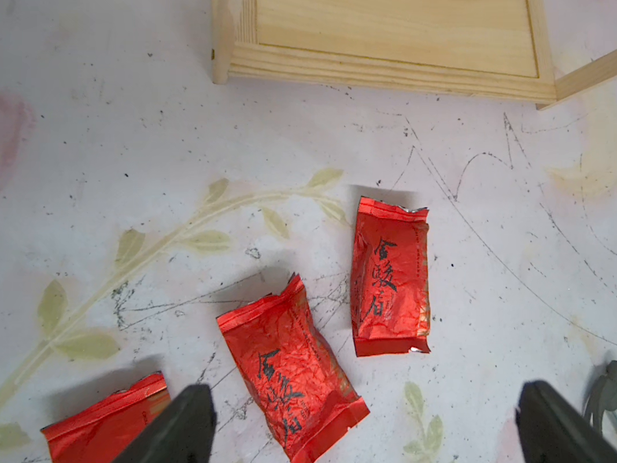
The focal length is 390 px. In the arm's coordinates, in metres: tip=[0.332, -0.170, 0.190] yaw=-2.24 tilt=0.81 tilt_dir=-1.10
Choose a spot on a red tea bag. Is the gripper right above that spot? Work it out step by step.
Red tea bag: at (86, 441)
Where the gripper would land: (264, 339)
Gap right in the image ≈ -0.083 m
Gap up in the image ≈ -0.043 m
Image right, in the arm's axes = (cos(yaw), sin(yaw)) = (cos(-2.24), sin(-2.24)) = (-0.620, -0.784)
Image up, in the arm's axes = (-sin(yaw), cos(yaw)) = (0.784, -0.620)
Move = gap right * image right + gap up * image up = -0.083 * (-0.620, -0.784) + (-0.043) * (0.784, -0.620) = (0.018, 0.092) m
New position = tip + move = (0.332, -0.170) + (0.018, 0.092) = (0.350, -0.078) m
Distance to move = sqrt(0.018^2 + 0.092^2) = 0.094 m
Lined up (within 0.02 m)? 0.094 >= 0.02, so no
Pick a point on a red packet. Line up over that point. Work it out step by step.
Red packet: at (298, 385)
Where the gripper would land: (264, 339)
Gap right in the image ≈ 0.021 m
Gap up in the image ≈ -0.024 m
Image right, in the arm's axes = (cos(yaw), sin(yaw)) = (cos(-2.24), sin(-2.24)) = (-0.620, -0.784)
Image up, in the arm's axes = (-sin(yaw), cos(yaw)) = (0.784, -0.620)
Move = gap right * image right + gap up * image up = 0.021 * (-0.620, -0.784) + (-0.024) * (0.784, -0.620) = (-0.032, -0.002) m
New position = tip + move = (0.332, -0.170) + (-0.032, -0.002) = (0.300, -0.172) m
Distance to move = sqrt((-0.032)^2 + (-0.002)^2) = 0.032 m
Lined up already (within 0.02 m)? 0.032 >= 0.02, so no
